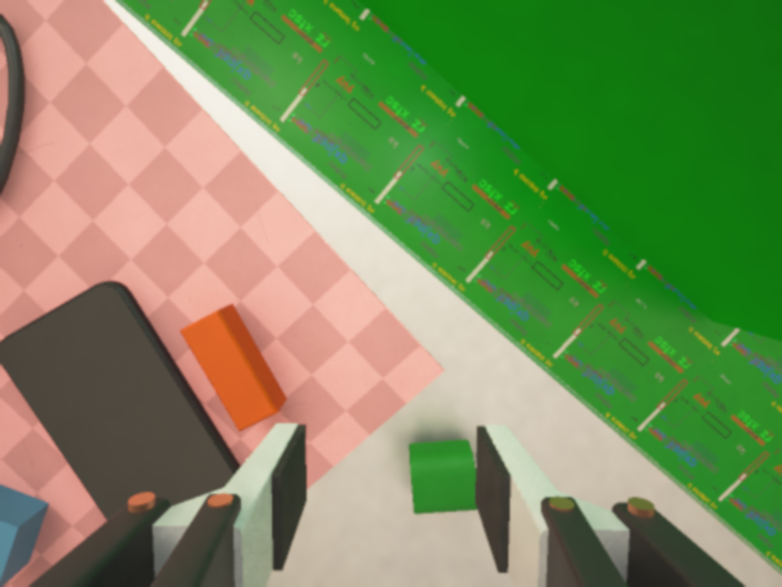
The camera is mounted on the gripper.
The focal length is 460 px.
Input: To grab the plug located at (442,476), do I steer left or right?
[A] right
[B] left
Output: A
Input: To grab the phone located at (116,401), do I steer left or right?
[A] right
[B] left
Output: B
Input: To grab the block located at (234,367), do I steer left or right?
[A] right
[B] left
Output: B
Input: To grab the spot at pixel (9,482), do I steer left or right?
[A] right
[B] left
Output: B
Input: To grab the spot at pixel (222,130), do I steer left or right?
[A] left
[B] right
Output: A
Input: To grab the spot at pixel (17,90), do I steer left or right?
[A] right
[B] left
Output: B
